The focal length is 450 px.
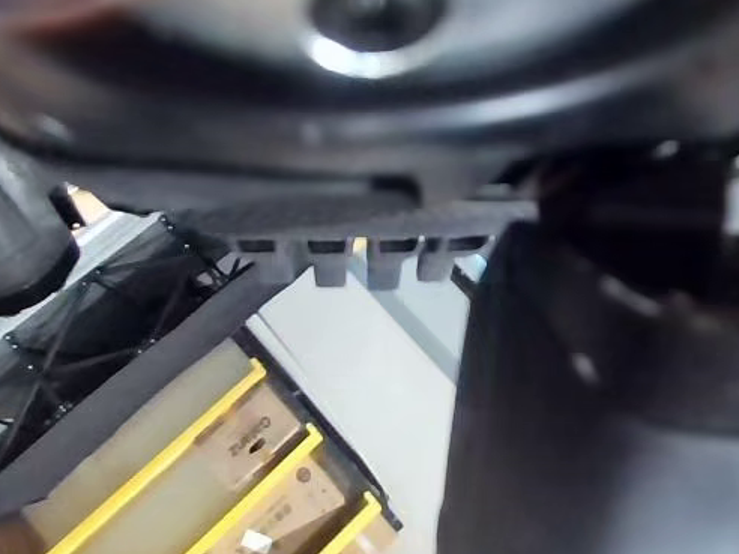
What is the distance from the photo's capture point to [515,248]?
0.163ft

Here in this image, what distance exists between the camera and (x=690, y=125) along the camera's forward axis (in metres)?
0.045

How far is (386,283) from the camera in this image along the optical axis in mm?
119

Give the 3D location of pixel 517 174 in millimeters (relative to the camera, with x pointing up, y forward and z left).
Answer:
(11, 51, -16)

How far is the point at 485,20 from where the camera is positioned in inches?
1.64

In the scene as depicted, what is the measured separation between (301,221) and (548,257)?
0.037 meters

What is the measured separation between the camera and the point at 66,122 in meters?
0.048

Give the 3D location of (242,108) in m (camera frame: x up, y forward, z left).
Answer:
(0.017, 0.047, 0.013)

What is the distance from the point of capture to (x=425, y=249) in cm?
10.4

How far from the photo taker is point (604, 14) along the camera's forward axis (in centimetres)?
4.1

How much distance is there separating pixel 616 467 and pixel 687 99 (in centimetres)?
3.5

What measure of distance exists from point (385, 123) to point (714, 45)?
0.096 feet

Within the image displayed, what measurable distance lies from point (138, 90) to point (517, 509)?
6.1cm

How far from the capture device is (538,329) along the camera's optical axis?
0.153 ft

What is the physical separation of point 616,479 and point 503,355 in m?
0.016

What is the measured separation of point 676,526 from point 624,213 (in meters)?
0.029

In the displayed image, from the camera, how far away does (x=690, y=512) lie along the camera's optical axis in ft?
0.132

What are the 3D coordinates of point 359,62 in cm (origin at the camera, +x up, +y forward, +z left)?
(2.0, 4.4, 0.1)
